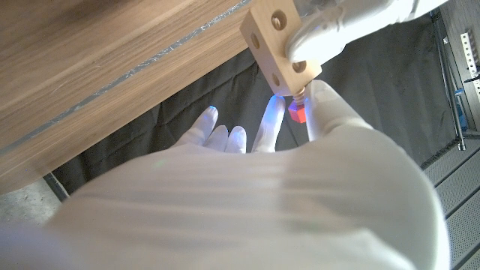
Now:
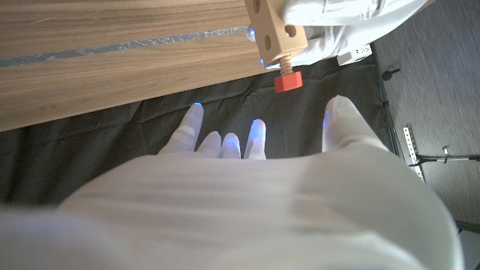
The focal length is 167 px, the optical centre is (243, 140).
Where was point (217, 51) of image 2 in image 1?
[219, 36]
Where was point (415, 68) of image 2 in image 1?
out of view
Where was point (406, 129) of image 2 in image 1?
[464, 35]
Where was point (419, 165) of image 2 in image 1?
[479, 78]
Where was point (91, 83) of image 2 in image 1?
[114, 110]
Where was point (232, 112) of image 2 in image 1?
[247, 87]
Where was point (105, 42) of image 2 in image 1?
[113, 78]
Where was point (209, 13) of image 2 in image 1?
[201, 8]
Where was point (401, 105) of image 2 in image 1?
[461, 2]
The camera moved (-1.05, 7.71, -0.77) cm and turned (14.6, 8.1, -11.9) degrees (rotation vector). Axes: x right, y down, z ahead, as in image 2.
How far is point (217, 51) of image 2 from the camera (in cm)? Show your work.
Match in image 1: (219, 36)
Lens distortion: small, but non-square pixels can throw off triangulation
Depth by eye ≈ 41.2 cm
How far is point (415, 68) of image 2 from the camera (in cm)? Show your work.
Match in image 1: out of view, so can't triangulate
Depth by eye ≈ 147.7 cm
